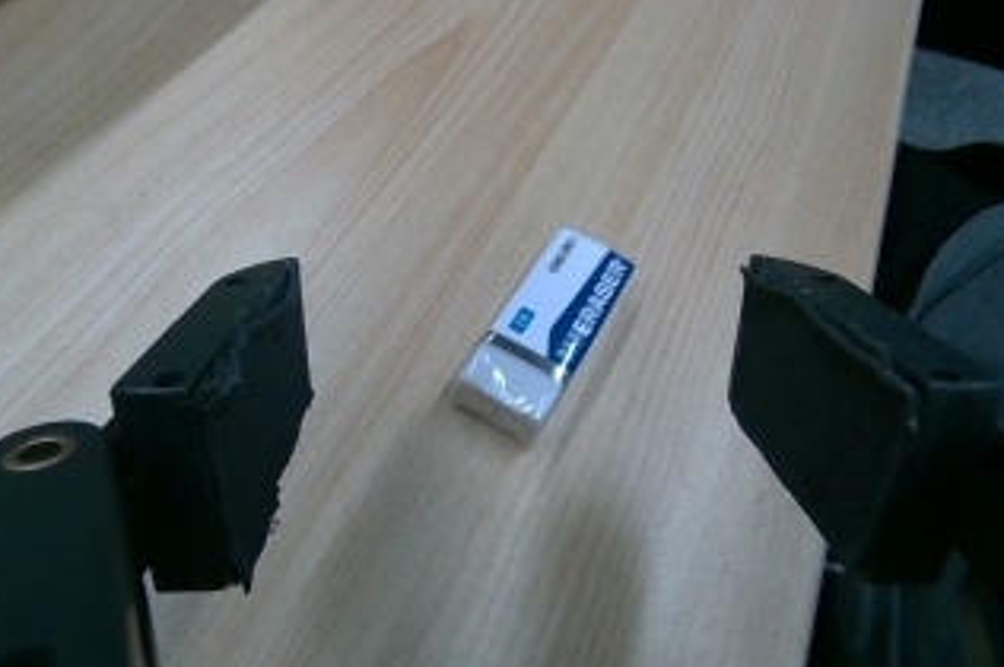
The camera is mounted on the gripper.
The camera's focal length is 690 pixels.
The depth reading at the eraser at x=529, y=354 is 12.5 centimeters.
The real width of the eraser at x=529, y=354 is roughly 1.7 centimeters.
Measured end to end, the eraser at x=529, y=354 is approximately 4.2 centimeters.
